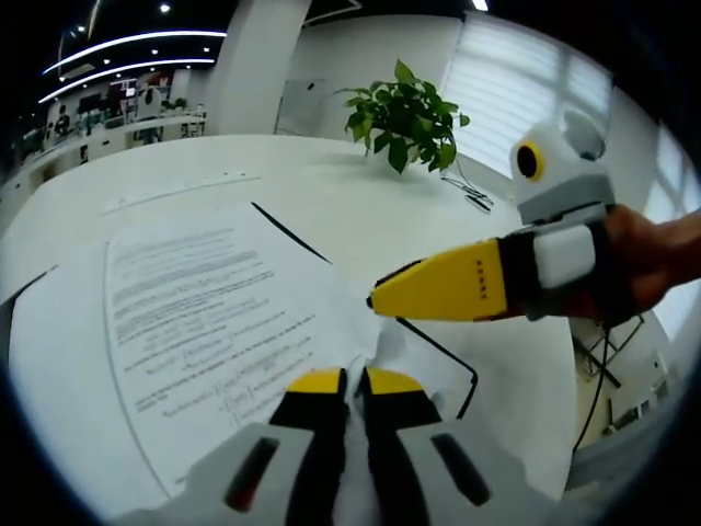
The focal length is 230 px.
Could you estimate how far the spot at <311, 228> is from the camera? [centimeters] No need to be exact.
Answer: Its depth is about 27 centimeters.
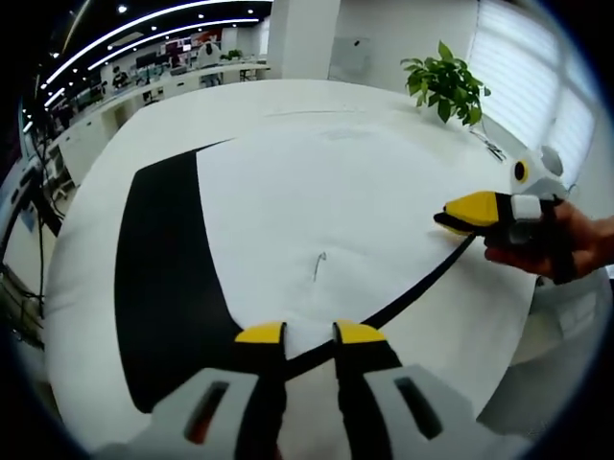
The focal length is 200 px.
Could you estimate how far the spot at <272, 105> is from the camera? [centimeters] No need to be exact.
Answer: Its depth is about 43 centimeters.
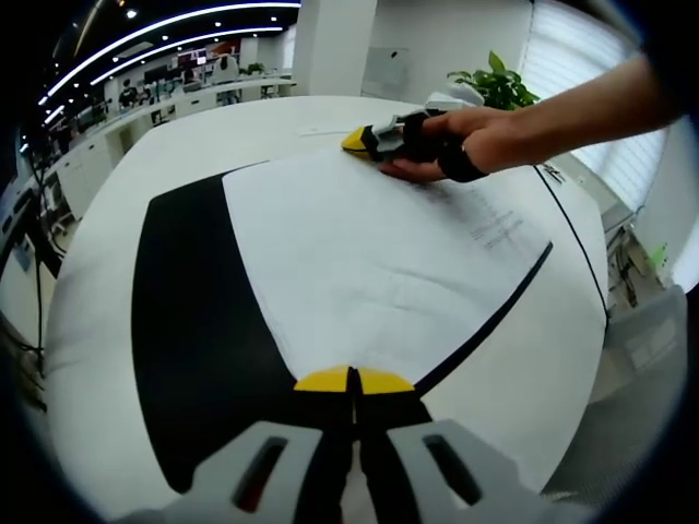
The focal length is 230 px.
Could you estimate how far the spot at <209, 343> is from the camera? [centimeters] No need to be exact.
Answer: Its depth is about 12 centimeters.
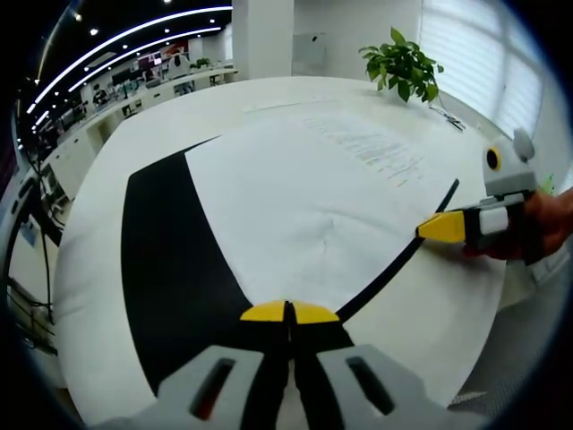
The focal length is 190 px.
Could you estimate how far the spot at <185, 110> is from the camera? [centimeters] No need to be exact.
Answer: Its depth is about 46 centimeters.
